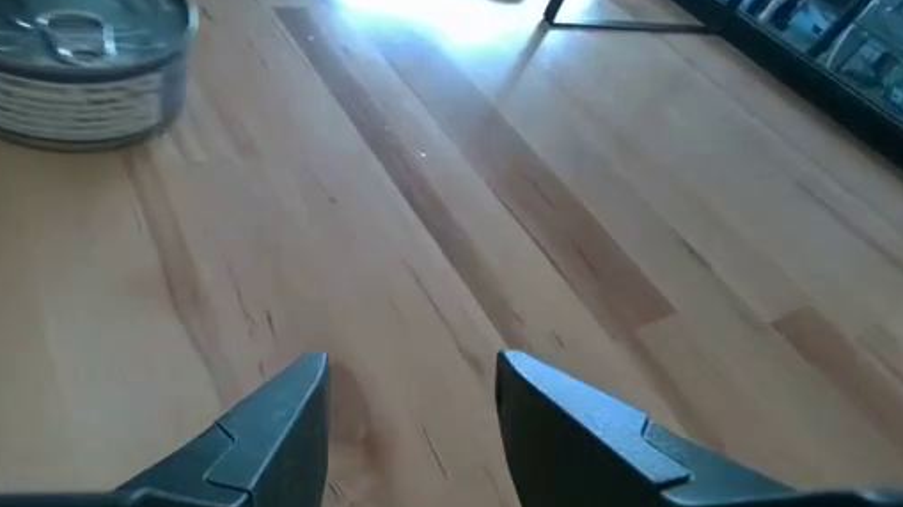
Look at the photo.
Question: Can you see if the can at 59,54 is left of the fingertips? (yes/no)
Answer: Yes

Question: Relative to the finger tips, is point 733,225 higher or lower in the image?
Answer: Higher

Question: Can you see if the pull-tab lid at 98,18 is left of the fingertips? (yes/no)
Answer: Yes

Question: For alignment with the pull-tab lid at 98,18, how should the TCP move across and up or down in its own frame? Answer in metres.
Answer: 0.104 left / 0.070 up

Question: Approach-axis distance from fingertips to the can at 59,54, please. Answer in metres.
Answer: 0.096

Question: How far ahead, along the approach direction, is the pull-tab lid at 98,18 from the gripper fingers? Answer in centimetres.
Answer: 12.0

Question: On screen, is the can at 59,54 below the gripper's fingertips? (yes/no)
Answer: No

